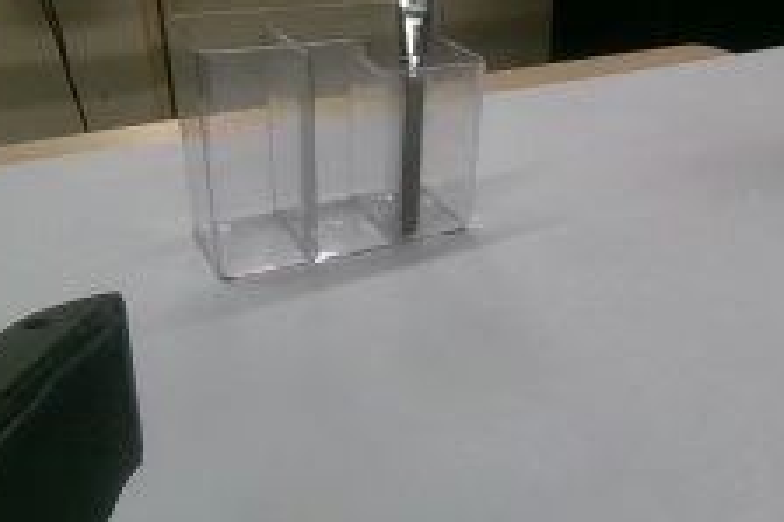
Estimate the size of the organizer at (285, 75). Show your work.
Physical span ≈ 12.7 cm
Edge pixels: (187, 149), (476, 117)
Span in the image = √((476 − 187)² + (149 − 117)²) = 291 px
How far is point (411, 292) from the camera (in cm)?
33.1
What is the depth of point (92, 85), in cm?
144.9
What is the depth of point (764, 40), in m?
1.32
